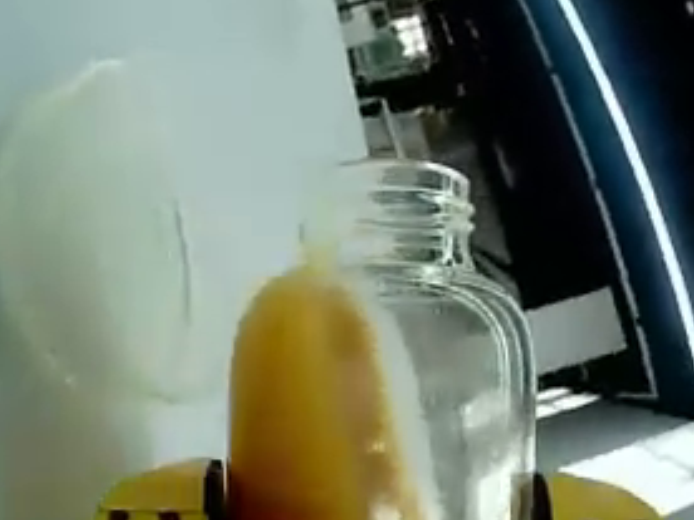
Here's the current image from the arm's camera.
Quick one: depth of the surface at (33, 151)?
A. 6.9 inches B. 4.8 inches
B
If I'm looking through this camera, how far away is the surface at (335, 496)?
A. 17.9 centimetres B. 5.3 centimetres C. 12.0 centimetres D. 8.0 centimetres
D
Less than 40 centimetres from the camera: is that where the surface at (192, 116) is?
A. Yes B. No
A
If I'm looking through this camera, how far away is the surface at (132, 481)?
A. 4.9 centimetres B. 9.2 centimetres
B
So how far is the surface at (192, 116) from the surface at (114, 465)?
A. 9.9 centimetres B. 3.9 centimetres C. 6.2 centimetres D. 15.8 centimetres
D
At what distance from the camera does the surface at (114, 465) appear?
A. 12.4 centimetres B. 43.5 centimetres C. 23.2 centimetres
A
